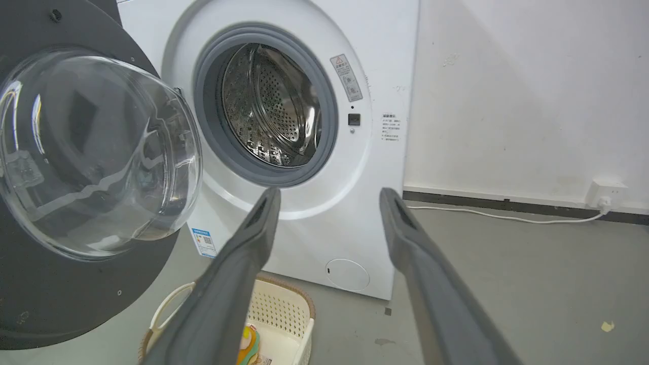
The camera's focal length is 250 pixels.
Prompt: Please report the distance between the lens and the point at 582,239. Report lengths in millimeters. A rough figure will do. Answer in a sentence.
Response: The camera sees the point at 582,239 at a depth of 786 mm.

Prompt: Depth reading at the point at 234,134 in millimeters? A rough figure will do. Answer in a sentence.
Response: The distance from the camera to the point at 234,134 is 652 mm.

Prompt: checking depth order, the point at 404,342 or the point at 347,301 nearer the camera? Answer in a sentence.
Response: Of the point at 347,301 and the point at 404,342, the one nearer the lens is the point at 404,342.

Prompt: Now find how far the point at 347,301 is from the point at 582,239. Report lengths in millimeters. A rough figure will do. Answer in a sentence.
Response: A string stretched from the point at 582,239 to the point at 347,301 would measure 815 mm.

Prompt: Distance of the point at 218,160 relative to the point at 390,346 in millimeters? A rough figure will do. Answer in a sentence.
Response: A straight line from the point at 390,346 to the point at 218,160 would be 596 mm long.

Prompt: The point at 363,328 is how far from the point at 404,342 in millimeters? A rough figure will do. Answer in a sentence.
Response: The 3D distance between the point at 404,342 and the point at 363,328 comes to 97 mm.

